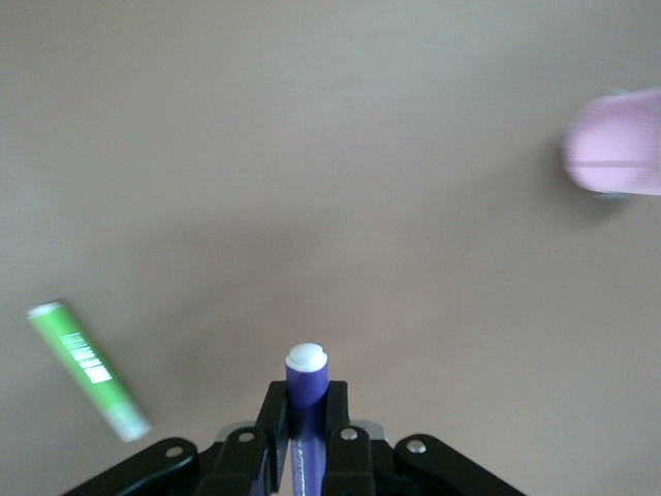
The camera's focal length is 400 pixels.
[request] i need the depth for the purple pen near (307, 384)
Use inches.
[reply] 5.6 in
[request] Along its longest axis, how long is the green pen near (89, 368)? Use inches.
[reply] 5.3 in
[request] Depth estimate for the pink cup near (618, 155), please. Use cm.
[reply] 29.9 cm
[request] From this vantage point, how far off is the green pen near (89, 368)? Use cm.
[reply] 32.2 cm
